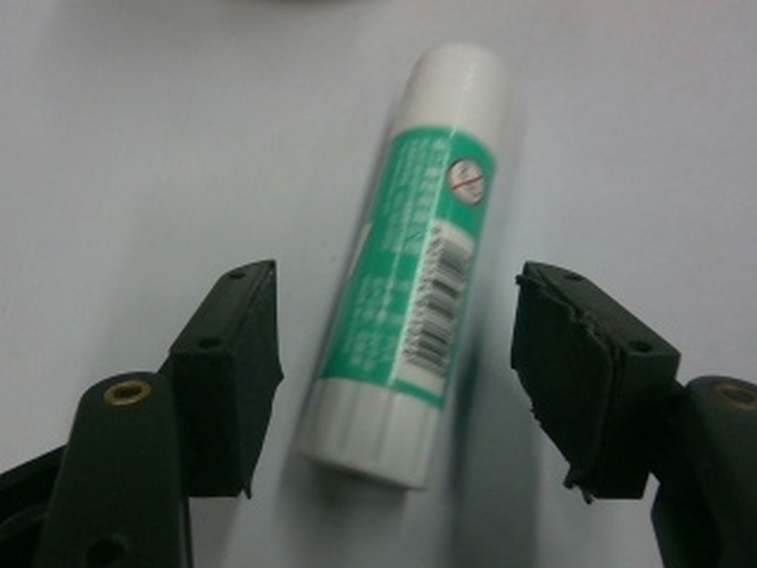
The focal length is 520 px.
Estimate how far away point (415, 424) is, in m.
0.093
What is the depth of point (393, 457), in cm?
9.1
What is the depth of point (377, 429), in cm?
9.0
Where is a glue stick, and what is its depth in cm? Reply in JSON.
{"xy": [379, 386], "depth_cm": 9.1}
